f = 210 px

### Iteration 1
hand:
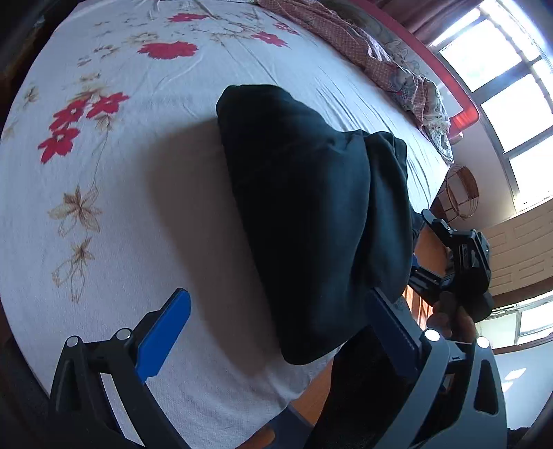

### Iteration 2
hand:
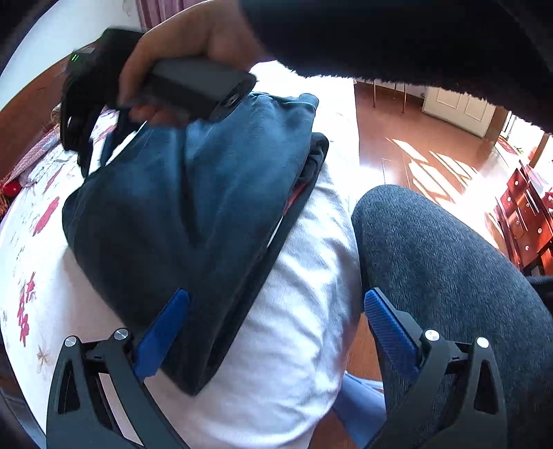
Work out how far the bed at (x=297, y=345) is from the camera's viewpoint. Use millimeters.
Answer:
129 mm.
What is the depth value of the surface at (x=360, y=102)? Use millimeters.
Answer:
1412 mm.
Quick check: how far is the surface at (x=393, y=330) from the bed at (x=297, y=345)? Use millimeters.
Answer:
73 mm.
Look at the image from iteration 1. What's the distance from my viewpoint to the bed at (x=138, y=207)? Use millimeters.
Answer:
155 mm.
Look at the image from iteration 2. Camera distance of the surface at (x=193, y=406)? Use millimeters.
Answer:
97 mm.
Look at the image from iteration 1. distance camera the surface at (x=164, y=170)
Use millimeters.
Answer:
176 mm.
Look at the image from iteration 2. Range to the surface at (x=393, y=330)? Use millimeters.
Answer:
76 mm.
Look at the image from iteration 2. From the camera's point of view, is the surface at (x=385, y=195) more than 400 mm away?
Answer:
No.
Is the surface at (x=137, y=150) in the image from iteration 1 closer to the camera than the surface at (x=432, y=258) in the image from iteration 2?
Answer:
No.
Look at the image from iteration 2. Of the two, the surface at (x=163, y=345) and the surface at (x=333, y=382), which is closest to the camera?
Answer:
The surface at (x=163, y=345).
